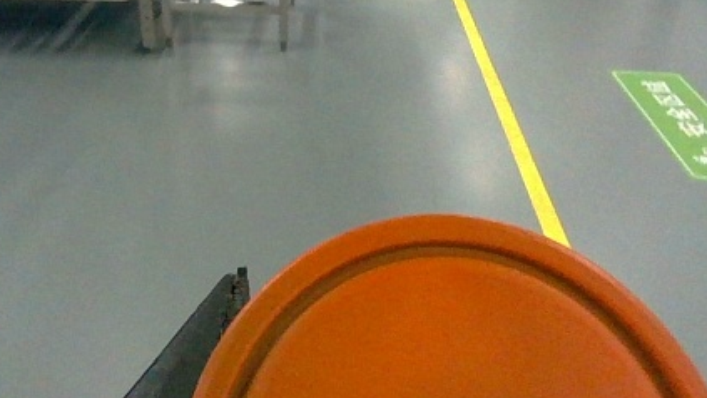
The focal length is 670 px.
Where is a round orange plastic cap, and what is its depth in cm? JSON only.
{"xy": [442, 370], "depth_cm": 6.6}
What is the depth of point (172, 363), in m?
0.069
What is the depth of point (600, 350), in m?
0.073
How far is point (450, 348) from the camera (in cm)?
6.7
